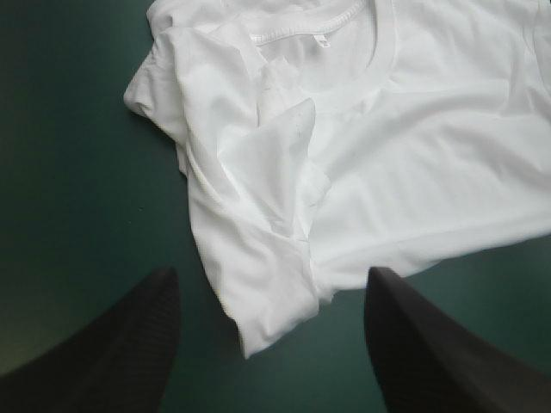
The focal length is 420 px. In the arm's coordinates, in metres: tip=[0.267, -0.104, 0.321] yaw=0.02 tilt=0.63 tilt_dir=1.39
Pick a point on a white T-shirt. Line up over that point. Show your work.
White T-shirt: at (355, 135)
Spot straight below the gripper: (237, 295)
Offset right in the image ≈ 0.112 m
Offset up in the image ≈ 0.141 m
Image right, in the arm's axes = (cos(yaw), sin(yaw)) = (cos(0.02), sin(0.02)) = (1.000, 0.020)
Image up, in the arm's axes = (-sin(yaw), cos(yaw)) = (-0.020, 1.000)
Move = offset right * image right + offset up * image up = 0.112 * (1.000, 0.020) + 0.141 * (-0.020, 1.000) = (0.109, 0.143) m
Target = tip + move = (0.267, -0.104) + (0.109, 0.143) = (0.376, 0.039) m
Length of the move = sqrt(0.109^2 + 0.143^2) = 0.180 m
Lined up to begin with (within 0.02 m)? 0.180 >= 0.02, so no
